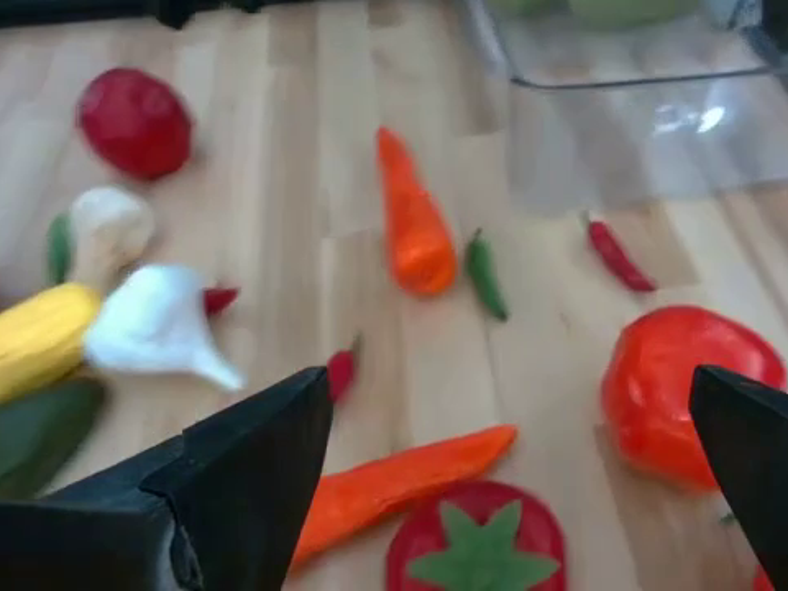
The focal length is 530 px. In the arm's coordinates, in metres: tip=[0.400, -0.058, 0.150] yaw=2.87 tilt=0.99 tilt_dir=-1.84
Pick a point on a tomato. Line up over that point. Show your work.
Tomato: at (478, 542)
Going straight down, the gripper lands at: (493, 513)
Offset right in the picture ≈ -0.005 m
Offset up in the picture ≈ -0.009 m
Picture right, in the arm's axes = (cos(yaw), sin(yaw)) = (cos(2.87), sin(2.87)) = (-0.963, 0.268)
Picture up, in the arm's axes = (-sin(yaw), cos(yaw)) = (-0.268, -0.963)
Move = offset right × picture right + offset up × picture up = -0.005 × (-0.963, 0.268) + (-0.009) × (-0.268, -0.963) = (0.007, 0.007) m
Target = tip + move = (0.400, -0.058) + (0.007, 0.007) = (0.407, -0.051) m
Length of the move = √(0.007² + 0.007²) = 0.010 m
Lined up to begin with (within 0.02 m)? 0.010 < 0.02, so yes
